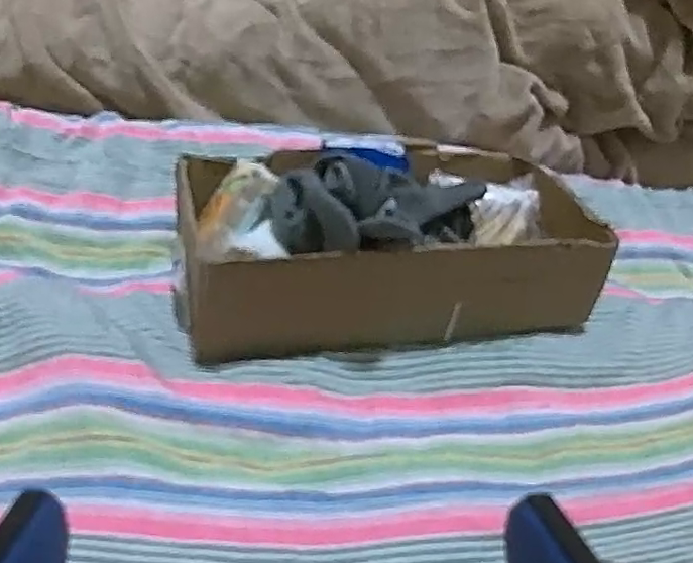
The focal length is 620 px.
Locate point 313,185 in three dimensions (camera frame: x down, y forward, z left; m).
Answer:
(-0.053, 0.335, 0.018)

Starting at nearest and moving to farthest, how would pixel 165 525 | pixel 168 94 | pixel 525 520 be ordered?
pixel 525 520 → pixel 165 525 → pixel 168 94

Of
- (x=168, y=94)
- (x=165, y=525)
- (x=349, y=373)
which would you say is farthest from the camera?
(x=168, y=94)

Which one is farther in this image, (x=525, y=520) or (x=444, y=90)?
(x=444, y=90)

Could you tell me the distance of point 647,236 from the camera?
0.526 m

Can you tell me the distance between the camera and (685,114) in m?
0.612

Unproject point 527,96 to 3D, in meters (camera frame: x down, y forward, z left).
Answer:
(-0.171, 0.537, -0.168)

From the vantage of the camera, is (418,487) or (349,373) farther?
(349,373)

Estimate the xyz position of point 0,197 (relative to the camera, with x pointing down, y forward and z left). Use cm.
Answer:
(-6.5, 39.1, 24.5)

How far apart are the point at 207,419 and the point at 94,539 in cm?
8.2

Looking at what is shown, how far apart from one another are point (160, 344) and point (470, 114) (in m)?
0.350

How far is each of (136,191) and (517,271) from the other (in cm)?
27.0

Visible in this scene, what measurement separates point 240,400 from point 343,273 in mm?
80

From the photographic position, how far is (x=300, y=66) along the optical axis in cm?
52.4

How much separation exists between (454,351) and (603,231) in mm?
127

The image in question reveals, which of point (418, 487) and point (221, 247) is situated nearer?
point (418, 487)

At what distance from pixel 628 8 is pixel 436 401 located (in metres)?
0.474

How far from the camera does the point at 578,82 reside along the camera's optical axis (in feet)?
1.836

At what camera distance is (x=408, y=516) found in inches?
10.16

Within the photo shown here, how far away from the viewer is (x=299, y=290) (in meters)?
0.302

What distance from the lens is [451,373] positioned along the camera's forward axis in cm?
34.5

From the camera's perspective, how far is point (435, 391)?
333 mm

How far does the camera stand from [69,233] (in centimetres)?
39.5
